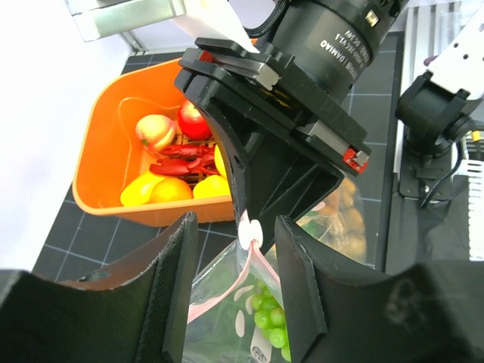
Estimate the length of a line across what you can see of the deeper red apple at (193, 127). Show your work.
Real size ≈ 7.3 cm
Opposite edges: (180, 107), (202, 139)
Size in pixels = √((202 − 180)² + (139 − 107)²) = 39 px
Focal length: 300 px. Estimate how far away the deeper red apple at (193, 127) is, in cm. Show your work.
Distance from the camera = focal length × real size ÷ size in pixels = 300 × 7.3 ÷ 39 = 56.2 cm
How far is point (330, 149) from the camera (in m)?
0.15
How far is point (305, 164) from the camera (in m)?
0.17
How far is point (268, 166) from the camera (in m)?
0.16
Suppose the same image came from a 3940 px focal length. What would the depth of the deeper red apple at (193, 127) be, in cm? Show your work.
Distance from the camera = focal length × real size ÷ size in pixels = 3940 × 7.3 ÷ 39 = 737.5 cm
